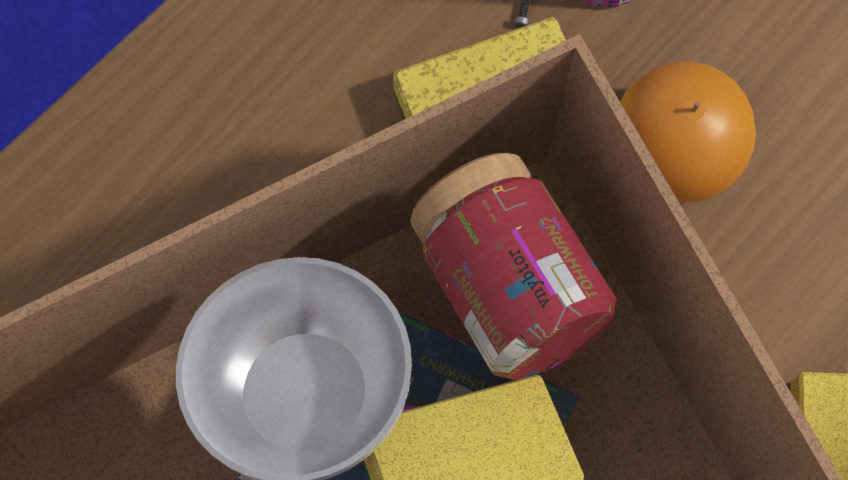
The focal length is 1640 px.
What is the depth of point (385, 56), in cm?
97.7
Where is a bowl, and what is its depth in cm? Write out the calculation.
Position in the image: (294, 370)
Endpoints: (176, 368), (411, 368)
Size in pixels = 411 - 176 = 235 px
True size ≈ 11.2 cm
Depth = focal length * true size / size in pixels = 1640 * 11.2 / 235 = 78.2 cm
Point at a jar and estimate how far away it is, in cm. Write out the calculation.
Position in the image: (512, 266)
Endpoints: (455, 170), (567, 358)
Size in pixels = sqrt((567 - 455)^2 + (358 - 170)^2) = 219 px
True size ≈ 11.0 cm
Depth = focal length * true size / size in pixels = 1640 * 11.0 / 219 = 82.4 cm
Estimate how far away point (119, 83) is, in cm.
97.2
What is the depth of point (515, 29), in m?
0.98
